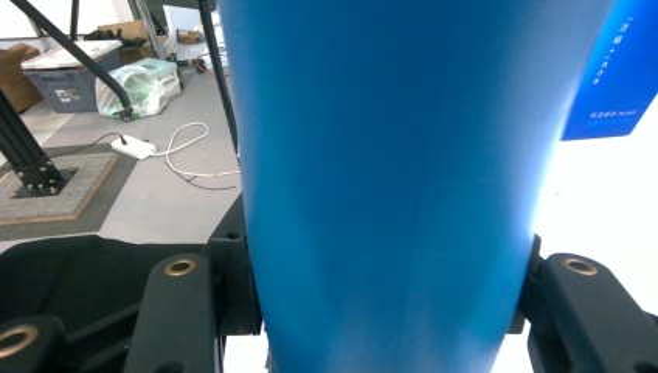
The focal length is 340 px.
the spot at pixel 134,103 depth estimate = 6.8 ft.
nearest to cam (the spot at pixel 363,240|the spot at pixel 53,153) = The spot at pixel 363,240.
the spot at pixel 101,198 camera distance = 4.7 ft.
